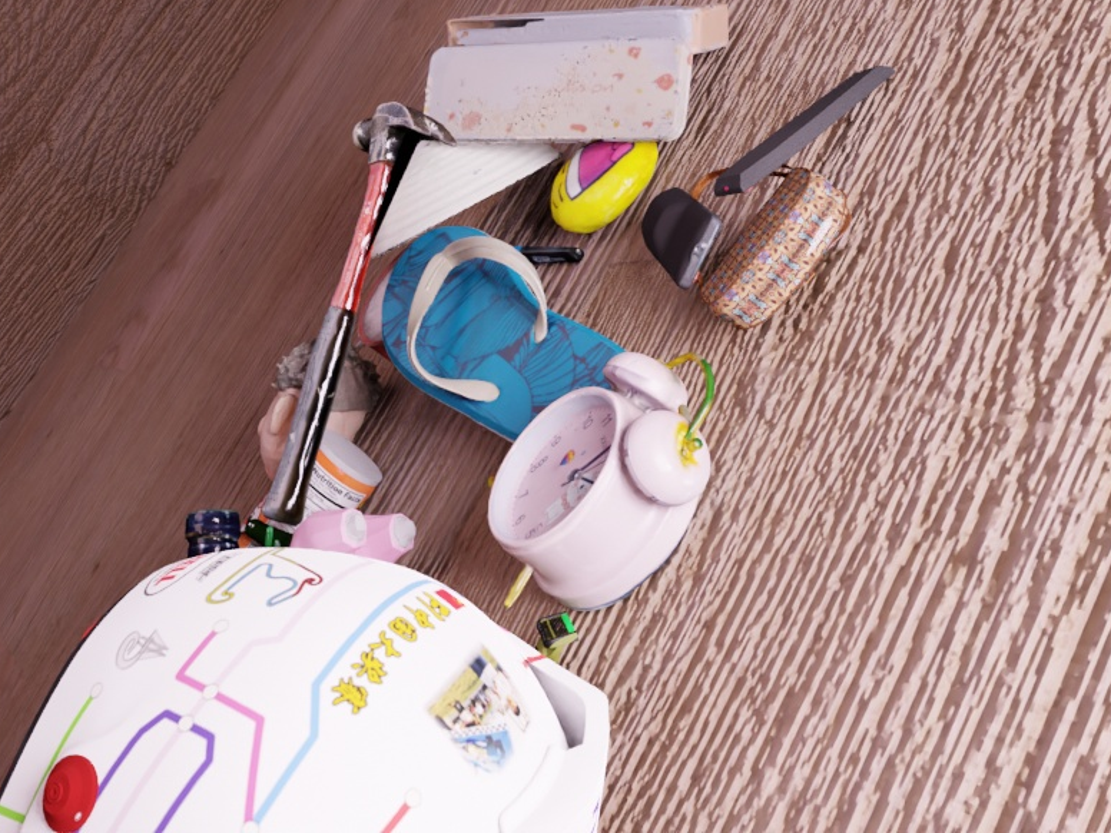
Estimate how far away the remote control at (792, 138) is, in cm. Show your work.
Edges: (716, 195), (888, 66)
Real span across the view ≈ 12.4 cm
Apparent span = √((888 − 716)² + (195 − 66)²) = 215 px
Focal length ≈ 1310 px
Distance = focal length × real span / apparent span = 1310 × 12.4 / 215 = 75.6 cm
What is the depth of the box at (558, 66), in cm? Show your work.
Edges: (433, 52), (725, 45)
Real span across the view ≈ 21.9 cm
Apparent span = √((725 − 433)² + (52 − 45)²) = 292 px
Distance = focal length × real span / apparent span = 1310 × 21.9 / 292 = 98.2 cm
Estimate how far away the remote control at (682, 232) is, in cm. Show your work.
Edges: (695, 197), (660, 265)
Real span across the view ≈ 4.6 cm
Apparent span = √((695 − 660)² + (265 − 197)²) = 76 px
Distance = focal length × real span / apparent span = 1310 × 4.6 / 76 = 79.3 cm
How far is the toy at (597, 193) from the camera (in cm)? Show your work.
Edges: (565, 230), (654, 141)
Real span across the view ≈ 9.1 cm
Apparent span = √((654 − 565)² + (230 − 141)²) = 126 px
Distance = focal length × real span / apparent span = 1310 × 9.1 / 126 = 94.6 cm
